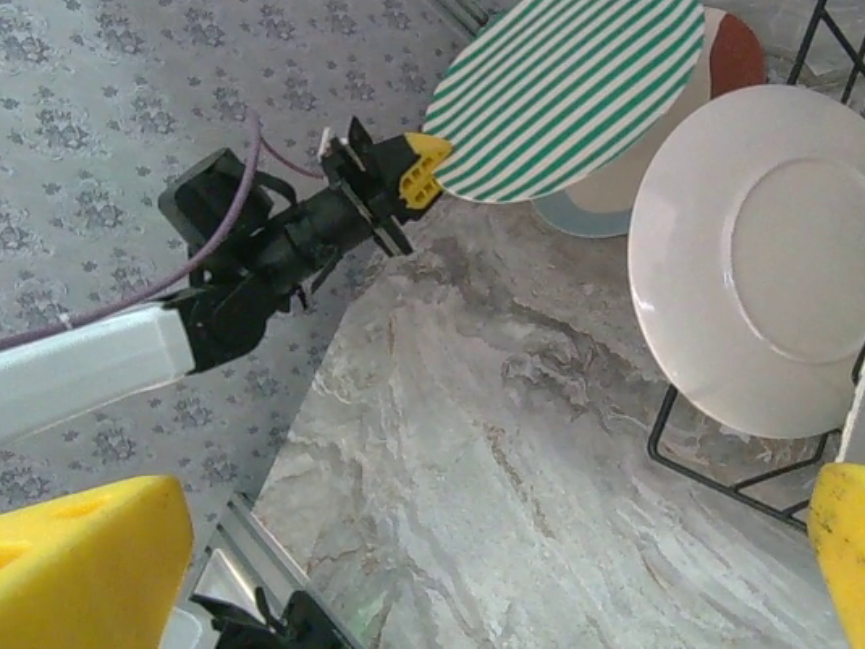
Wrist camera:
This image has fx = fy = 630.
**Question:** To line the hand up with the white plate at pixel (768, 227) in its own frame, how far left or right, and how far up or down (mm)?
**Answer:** right 144 millimetres, down 52 millimetres

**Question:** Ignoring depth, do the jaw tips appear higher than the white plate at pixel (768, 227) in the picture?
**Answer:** nope

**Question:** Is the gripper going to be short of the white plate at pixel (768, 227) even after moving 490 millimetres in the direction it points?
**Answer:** nope

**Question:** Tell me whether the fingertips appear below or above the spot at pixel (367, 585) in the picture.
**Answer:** above

